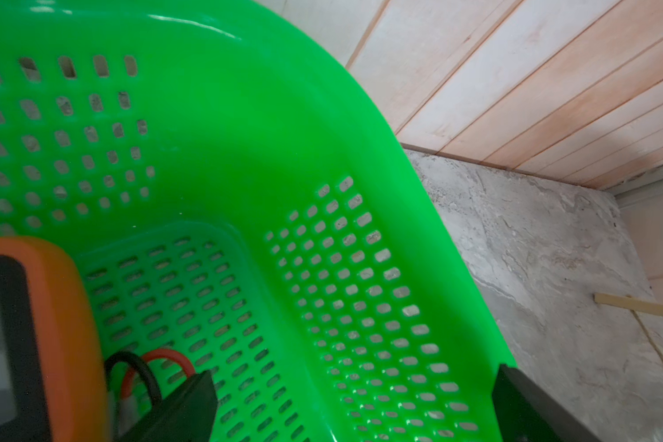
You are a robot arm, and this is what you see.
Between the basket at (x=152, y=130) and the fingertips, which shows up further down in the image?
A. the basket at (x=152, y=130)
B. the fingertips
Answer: B
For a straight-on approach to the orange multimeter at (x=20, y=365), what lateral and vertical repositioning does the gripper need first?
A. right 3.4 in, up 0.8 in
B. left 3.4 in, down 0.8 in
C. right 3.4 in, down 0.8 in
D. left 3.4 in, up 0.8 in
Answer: D
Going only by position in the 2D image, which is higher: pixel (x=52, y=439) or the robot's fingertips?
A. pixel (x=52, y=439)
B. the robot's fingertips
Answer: B
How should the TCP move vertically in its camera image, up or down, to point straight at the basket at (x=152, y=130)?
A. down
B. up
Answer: B
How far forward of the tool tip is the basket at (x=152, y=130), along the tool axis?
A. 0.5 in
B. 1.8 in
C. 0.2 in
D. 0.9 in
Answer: B
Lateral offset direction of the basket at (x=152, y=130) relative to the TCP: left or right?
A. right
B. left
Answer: B
